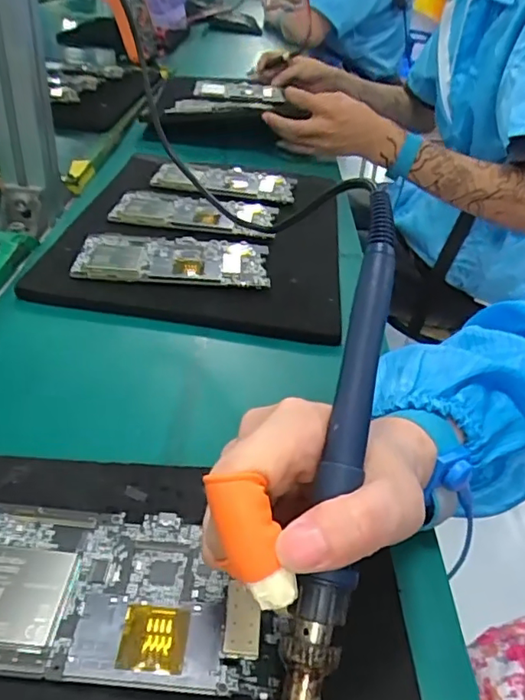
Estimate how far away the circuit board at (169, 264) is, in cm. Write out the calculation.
Edges: (77, 256), (264, 265)
Actual size ≈ 15.8 cm
Size in the image = √((264 − 77)² + (265 − 256)²) = 187 px
Focal length ≈ 550 px
Distance from the camera = focal length × actual size ÷ size in the image = 550 × 15.8 ÷ 187 = 46.5 cm
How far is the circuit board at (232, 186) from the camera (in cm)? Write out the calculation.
Edges: (156, 171), (294, 190)
Actual size ≈ 15.5 cm
Size in the image = √((294 − 156)² + (190 − 171)²) = 139 px
Distance from the camera = focal length × actual size ÷ size in the image = 550 × 15.5 ÷ 139 = 61.3 cm
